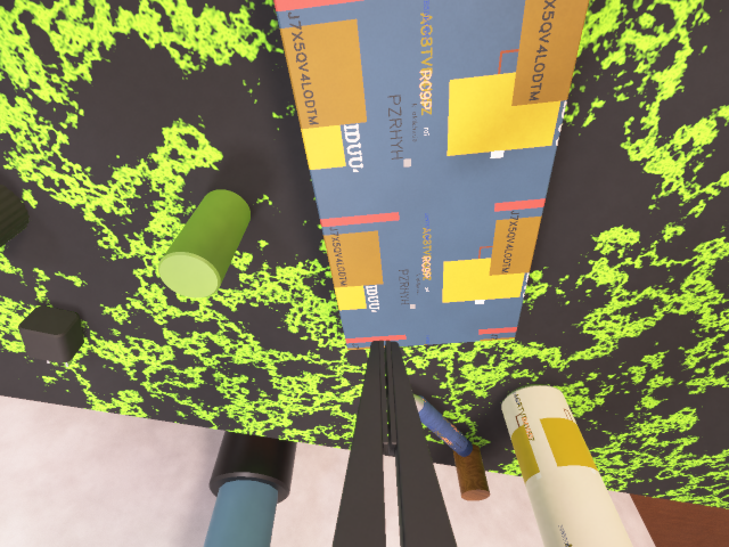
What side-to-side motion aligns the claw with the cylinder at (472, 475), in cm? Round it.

10 cm right

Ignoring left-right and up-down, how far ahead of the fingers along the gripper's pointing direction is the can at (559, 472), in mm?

30 mm

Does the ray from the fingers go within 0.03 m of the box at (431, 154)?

no

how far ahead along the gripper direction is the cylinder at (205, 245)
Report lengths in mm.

57 mm

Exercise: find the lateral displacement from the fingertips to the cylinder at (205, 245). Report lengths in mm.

78 mm left

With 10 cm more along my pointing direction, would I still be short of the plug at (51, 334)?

no

